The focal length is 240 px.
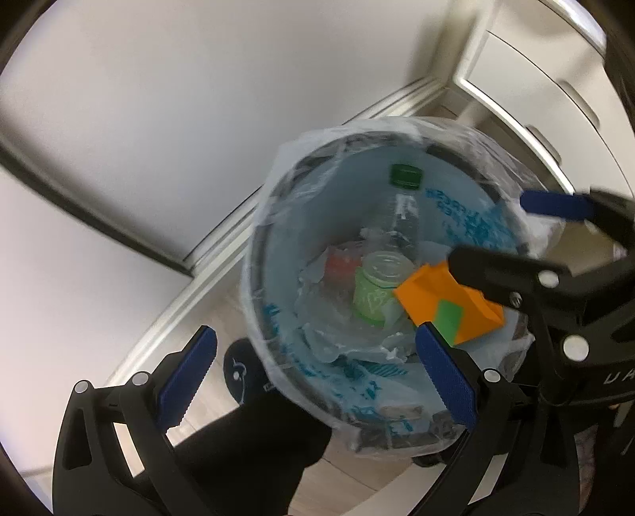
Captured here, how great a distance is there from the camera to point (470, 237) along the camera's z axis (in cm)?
20.9

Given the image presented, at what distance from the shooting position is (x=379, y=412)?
0.485ft

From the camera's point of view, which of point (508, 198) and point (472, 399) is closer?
point (472, 399)

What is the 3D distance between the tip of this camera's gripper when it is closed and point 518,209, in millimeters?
197

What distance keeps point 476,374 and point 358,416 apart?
3.85 inches

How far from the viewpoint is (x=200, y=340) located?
92mm

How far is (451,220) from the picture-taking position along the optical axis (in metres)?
0.223

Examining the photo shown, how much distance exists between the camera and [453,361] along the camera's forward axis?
7.6cm

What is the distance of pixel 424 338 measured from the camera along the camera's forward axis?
10.0cm

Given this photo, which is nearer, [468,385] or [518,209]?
[468,385]

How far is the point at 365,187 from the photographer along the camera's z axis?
0.235 meters

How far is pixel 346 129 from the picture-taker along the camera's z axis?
186 millimetres

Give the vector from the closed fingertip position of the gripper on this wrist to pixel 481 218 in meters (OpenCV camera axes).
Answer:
(0.160, -0.074, 0.064)

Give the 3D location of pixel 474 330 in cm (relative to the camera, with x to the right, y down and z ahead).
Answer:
(13.3, 5.9, 16.7)

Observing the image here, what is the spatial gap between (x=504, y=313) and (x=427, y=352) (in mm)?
123

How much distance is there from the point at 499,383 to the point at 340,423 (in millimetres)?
103

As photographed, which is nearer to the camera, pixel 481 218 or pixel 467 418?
pixel 467 418

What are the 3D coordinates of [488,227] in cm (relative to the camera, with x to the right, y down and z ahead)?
(16.4, -3.1, 18.8)

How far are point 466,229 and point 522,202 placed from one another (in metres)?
0.073

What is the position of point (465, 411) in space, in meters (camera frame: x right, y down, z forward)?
(0.051, 0.051, 0.059)

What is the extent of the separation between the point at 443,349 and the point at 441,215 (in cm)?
18.4

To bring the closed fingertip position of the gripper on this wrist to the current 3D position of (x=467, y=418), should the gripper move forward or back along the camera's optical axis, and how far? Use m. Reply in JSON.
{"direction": "back", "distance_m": 0.074}

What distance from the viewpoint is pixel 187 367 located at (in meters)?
0.078

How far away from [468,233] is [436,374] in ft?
0.589
